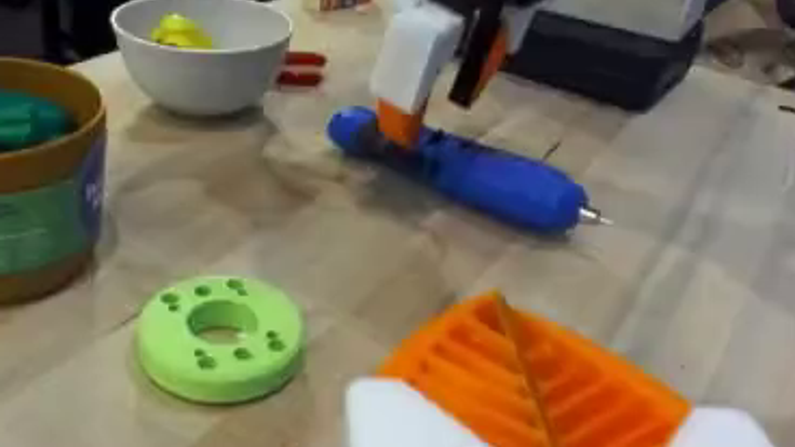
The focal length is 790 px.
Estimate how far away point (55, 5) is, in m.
2.463
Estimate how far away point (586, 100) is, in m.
0.776
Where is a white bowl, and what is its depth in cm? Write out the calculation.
Location: (201, 83)
Edges: (122, 55), (284, 55)
Span in the image = 284 - 122 = 162 px
True span ≈ 12.9 cm
Depth = focal length * true span / span in the image = 790 * 12.9 / 162 = 62.9 cm
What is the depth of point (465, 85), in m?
0.540
